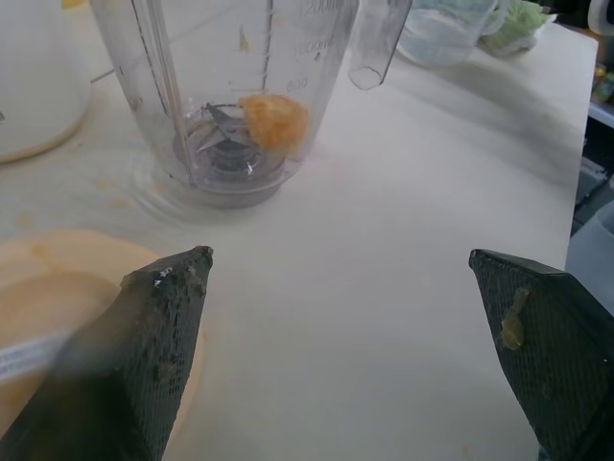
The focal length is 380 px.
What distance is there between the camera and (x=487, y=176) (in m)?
0.298

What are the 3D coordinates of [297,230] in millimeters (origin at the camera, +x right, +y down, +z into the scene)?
(-5, -1, 235)

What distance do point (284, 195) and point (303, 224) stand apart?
27mm

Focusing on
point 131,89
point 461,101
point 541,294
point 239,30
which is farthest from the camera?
point 461,101

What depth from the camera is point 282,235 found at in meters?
0.231

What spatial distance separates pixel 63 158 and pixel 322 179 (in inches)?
6.72

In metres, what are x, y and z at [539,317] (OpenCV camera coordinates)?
(0.044, 0.016, 0.071)

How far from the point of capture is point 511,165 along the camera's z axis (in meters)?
0.313

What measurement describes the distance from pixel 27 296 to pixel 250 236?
113mm

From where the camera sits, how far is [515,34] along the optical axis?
1.397ft

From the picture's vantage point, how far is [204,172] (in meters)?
0.203

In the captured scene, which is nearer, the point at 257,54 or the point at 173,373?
the point at 173,373

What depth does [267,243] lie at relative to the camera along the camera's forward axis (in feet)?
0.741

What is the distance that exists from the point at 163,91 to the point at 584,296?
0.165 m

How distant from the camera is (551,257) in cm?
25.3

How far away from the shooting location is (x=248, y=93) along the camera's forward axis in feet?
0.543

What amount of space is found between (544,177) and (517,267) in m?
0.282

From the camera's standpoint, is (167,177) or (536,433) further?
(167,177)

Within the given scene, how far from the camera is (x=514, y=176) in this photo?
0.304 metres

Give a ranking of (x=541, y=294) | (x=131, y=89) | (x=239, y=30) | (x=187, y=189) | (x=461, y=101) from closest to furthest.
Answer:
(x=541, y=294) < (x=239, y=30) < (x=131, y=89) < (x=187, y=189) < (x=461, y=101)

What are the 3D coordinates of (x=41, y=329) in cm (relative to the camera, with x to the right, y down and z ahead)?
(-11.3, 4.2, 16.0)

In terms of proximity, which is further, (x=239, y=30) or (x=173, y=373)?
(x=239, y=30)
